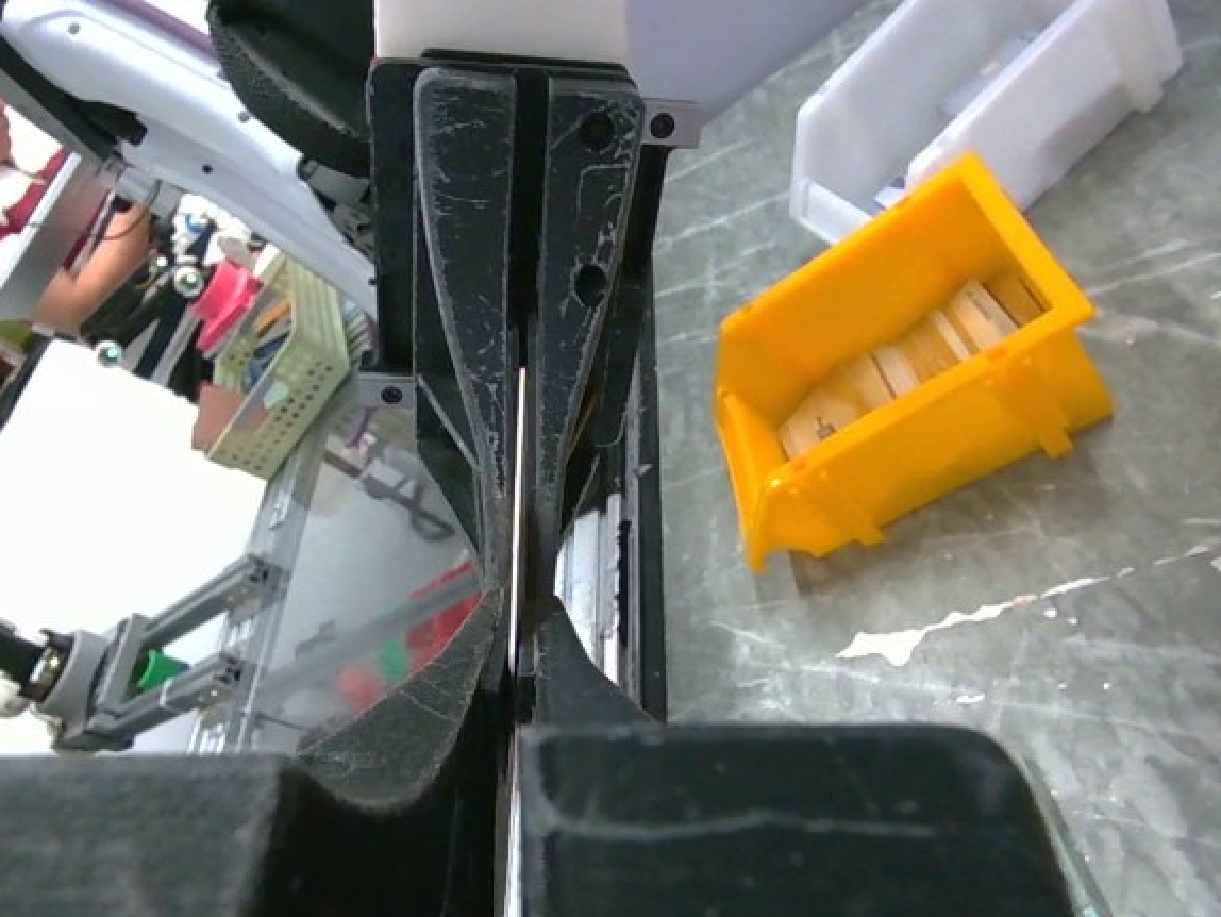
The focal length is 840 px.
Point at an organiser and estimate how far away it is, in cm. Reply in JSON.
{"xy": [1015, 398], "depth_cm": 33.3}
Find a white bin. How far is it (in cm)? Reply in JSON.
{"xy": [1024, 84], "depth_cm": 38.5}
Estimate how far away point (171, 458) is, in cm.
215.5
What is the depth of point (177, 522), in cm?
200.8
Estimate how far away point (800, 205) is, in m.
0.509
